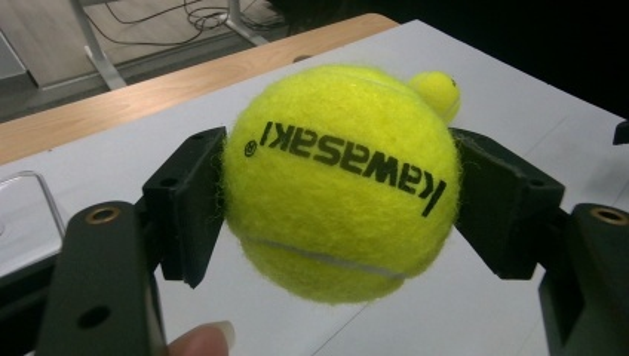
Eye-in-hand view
What is the Euclidean distance between the tray seen at x=30, y=215 and the held tennis ball seen at x=341, y=181? Approx. 0.301 m.
Edge to edge, how wide is the held tennis ball seen at x=341, y=181? Approx. 0.066 m.
From where this photo was taken, how far away is the tray seen at x=30, y=215? Approx. 0.259 m.
